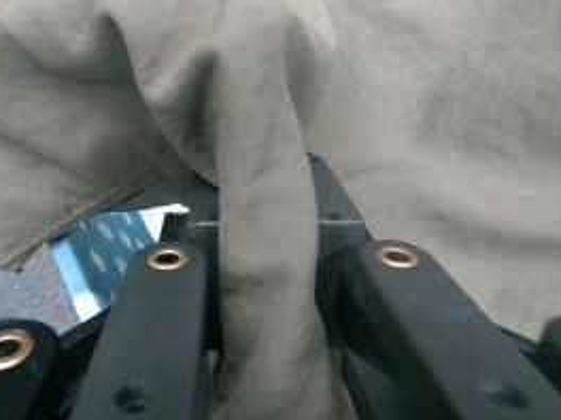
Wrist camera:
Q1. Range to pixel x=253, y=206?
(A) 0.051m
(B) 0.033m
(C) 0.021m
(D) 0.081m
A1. (D)

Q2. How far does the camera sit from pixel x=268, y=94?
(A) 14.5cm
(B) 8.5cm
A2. (B)

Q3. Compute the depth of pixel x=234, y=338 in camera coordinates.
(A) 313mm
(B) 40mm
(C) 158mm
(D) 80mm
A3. (D)

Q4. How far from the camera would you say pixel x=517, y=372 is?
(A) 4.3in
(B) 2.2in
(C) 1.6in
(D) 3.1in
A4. (B)

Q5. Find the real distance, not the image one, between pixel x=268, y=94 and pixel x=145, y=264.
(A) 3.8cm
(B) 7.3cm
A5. (A)

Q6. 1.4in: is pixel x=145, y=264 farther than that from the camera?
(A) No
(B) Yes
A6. (B)

